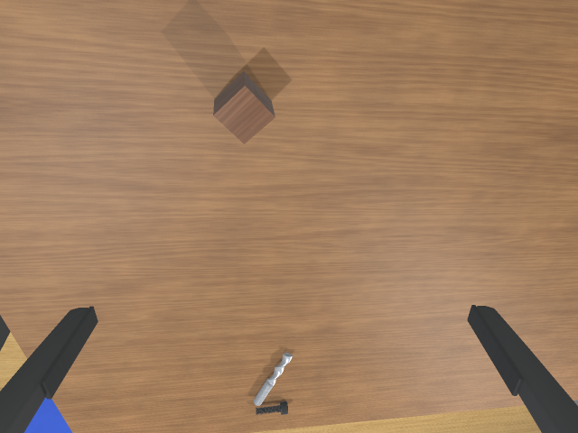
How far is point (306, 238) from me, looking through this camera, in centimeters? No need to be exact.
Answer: 39 centimeters or so.
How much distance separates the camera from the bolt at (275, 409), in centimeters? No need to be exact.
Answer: Depth: 59 centimeters.
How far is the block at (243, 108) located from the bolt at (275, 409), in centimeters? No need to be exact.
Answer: That's roughly 50 centimeters.
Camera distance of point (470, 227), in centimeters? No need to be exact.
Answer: About 41 centimeters.
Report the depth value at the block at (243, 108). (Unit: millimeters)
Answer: Its depth is about 265 millimeters.
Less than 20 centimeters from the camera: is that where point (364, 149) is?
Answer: no
